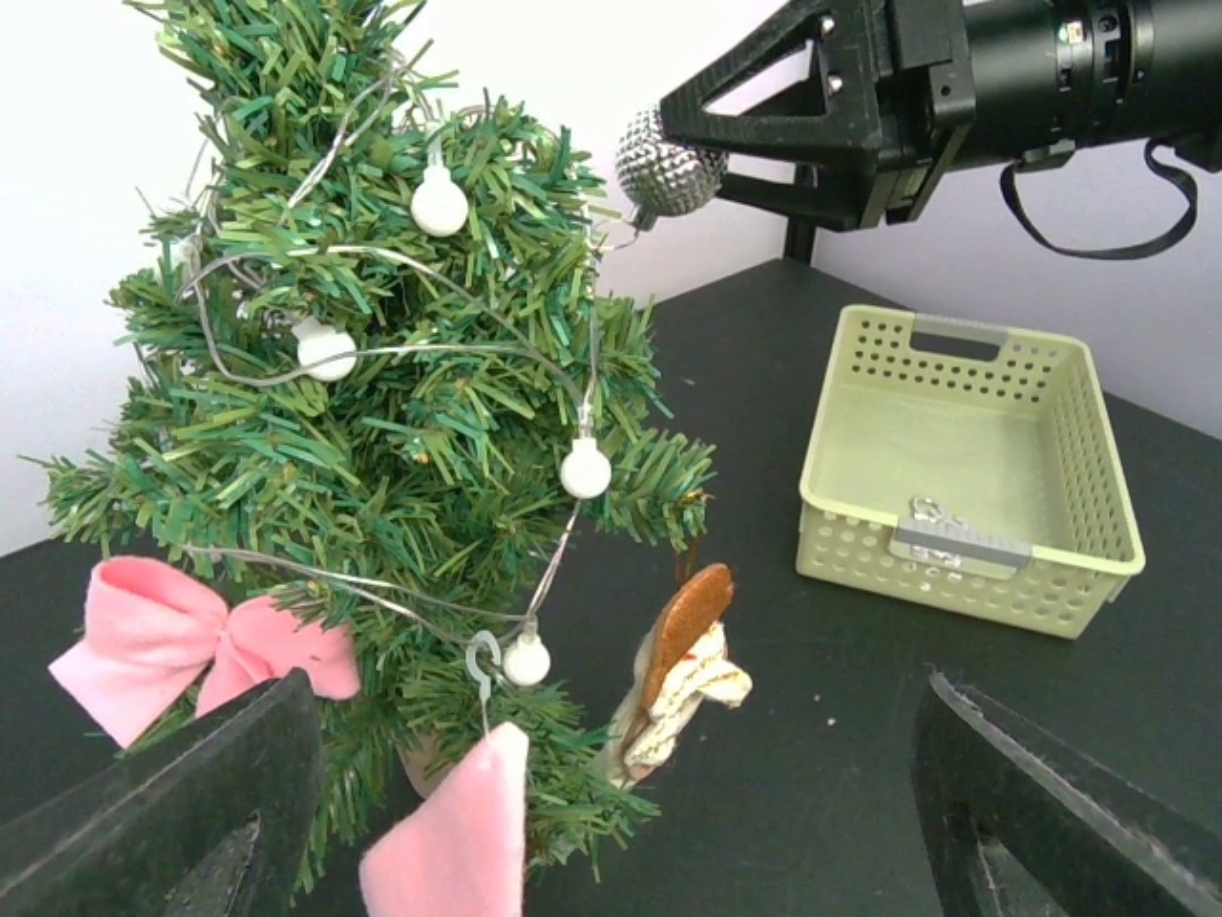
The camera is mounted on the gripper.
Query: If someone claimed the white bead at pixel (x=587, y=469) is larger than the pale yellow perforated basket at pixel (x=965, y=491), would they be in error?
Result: yes
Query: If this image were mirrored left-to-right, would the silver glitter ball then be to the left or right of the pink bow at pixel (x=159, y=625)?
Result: left
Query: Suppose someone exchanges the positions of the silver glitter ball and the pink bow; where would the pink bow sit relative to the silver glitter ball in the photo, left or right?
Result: right
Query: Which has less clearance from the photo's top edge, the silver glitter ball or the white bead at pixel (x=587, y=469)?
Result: the silver glitter ball
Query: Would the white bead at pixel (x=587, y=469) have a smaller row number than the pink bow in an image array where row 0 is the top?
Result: yes
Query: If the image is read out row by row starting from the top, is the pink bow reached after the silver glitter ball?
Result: yes
